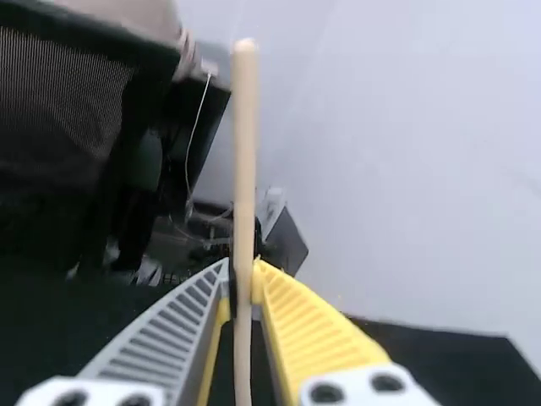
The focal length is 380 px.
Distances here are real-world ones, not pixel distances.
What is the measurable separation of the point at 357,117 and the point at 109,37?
88.2 cm

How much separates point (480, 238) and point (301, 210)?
718 millimetres

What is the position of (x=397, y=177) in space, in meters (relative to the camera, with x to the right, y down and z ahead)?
(0.358, -0.056, 1.009)

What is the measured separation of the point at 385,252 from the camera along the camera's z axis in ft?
3.310

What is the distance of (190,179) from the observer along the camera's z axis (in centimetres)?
184.9

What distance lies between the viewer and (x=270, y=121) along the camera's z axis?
1.702 metres

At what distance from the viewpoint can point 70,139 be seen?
55.7cm

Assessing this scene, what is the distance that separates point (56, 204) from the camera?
62.8 cm

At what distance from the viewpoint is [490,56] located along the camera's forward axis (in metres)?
0.813

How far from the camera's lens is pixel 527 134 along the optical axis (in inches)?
28.64

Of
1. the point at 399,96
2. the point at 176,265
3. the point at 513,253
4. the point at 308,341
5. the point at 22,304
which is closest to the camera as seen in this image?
the point at 308,341

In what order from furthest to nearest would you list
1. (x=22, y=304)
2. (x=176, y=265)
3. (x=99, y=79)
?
(x=176, y=265) > (x=99, y=79) > (x=22, y=304)

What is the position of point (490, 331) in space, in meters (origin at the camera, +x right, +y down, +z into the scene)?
(0.442, 0.257, 0.742)

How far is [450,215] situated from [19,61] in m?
0.832

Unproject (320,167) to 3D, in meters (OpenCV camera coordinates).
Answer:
(0.210, -0.111, 1.348)

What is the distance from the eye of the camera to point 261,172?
5.747ft

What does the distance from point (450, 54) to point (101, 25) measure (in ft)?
2.603

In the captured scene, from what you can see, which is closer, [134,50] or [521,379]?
[134,50]

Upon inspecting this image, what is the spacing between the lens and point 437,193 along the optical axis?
890 millimetres

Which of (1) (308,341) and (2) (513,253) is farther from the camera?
(2) (513,253)

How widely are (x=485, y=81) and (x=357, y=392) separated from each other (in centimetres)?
92.0

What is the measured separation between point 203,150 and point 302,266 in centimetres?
72.5

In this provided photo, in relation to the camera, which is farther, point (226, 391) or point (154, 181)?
point (154, 181)
